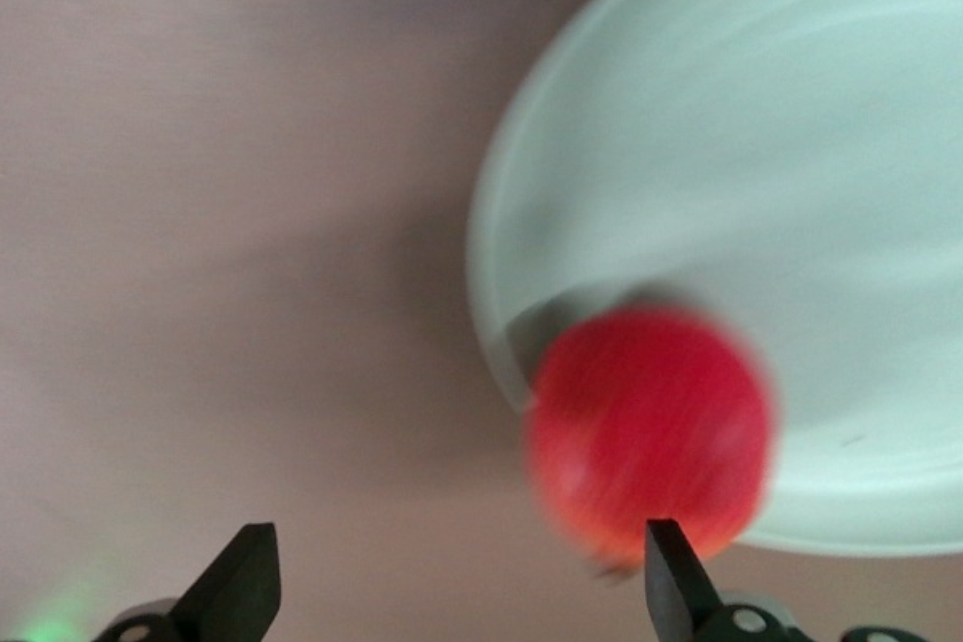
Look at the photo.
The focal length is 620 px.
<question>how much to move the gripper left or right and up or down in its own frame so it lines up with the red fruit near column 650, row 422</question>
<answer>Right: 51 millimeters, up: 27 millimeters.</answer>
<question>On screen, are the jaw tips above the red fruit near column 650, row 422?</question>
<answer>No.</answer>
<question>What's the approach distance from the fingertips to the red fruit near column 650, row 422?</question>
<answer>7 millimeters.</answer>
